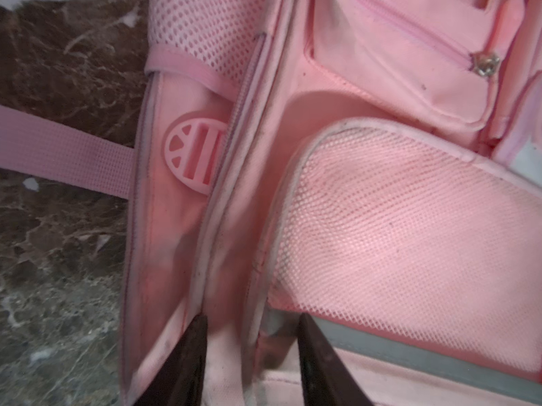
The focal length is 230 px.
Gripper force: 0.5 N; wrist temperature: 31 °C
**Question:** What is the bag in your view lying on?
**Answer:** The bag is lying on a dark, speckled, stone-like surface.

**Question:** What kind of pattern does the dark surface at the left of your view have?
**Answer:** Marble-like, with pale flecks

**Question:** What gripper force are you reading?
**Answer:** 0.5 N

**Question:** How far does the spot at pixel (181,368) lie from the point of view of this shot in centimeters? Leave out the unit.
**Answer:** 6.5

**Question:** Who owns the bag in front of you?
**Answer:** Can't tell from the photo

